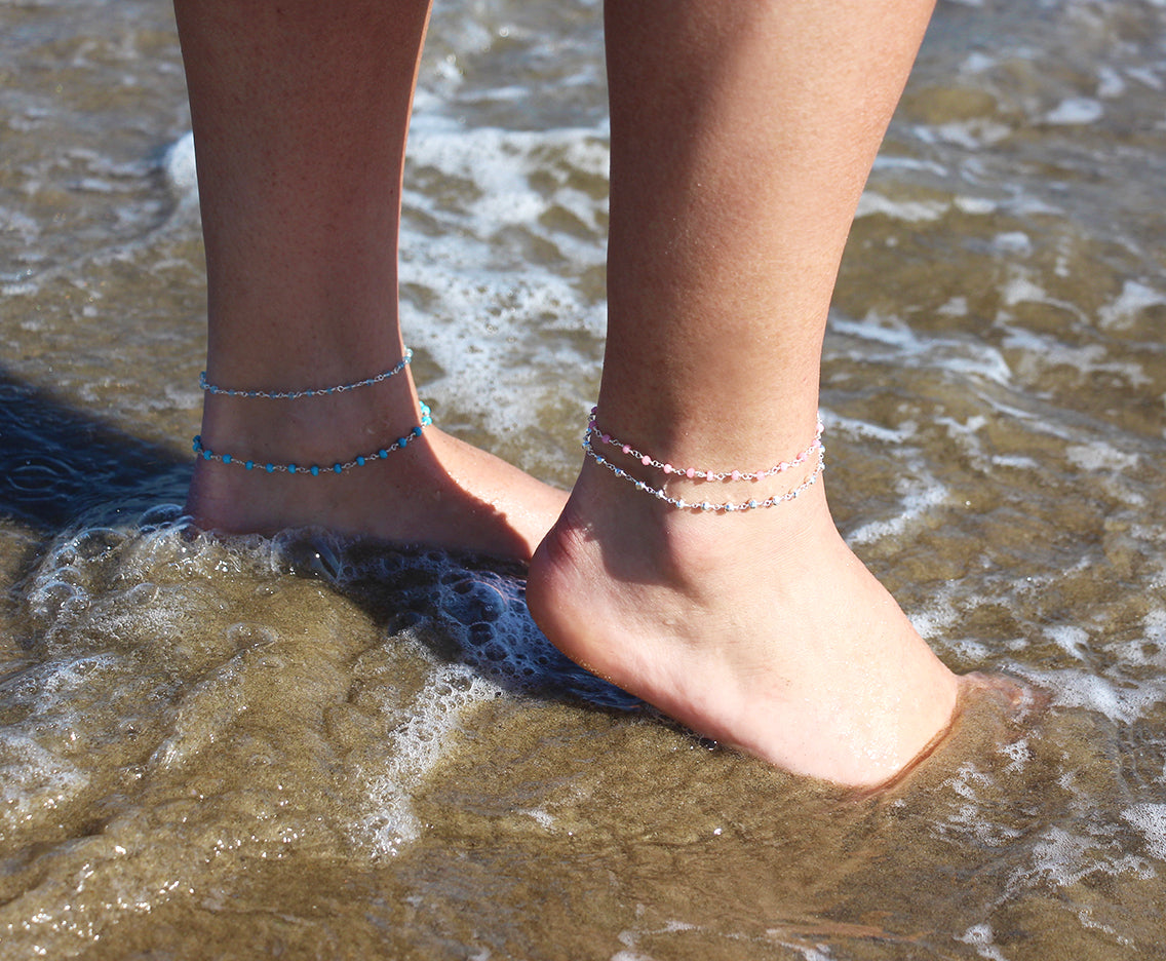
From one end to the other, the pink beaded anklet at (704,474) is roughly 0.08m.
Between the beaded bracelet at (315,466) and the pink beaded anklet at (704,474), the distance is 0.17m.
